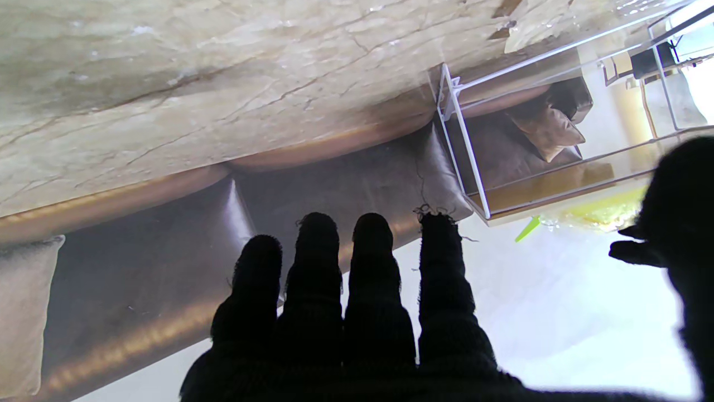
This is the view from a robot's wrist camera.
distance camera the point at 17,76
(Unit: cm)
The point at 17,76 sits about 13.8 cm away.
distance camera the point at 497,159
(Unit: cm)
The point at 497,159 sits about 71.8 cm away.
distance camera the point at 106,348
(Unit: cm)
The point at 106,348 sits about 36.7 cm away.
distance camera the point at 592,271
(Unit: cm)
The point at 592,271 sits about 72.3 cm away.
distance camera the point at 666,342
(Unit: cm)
The point at 666,342 sits about 74.8 cm away.
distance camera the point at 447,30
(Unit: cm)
The point at 447,30 sits about 24.5 cm away.
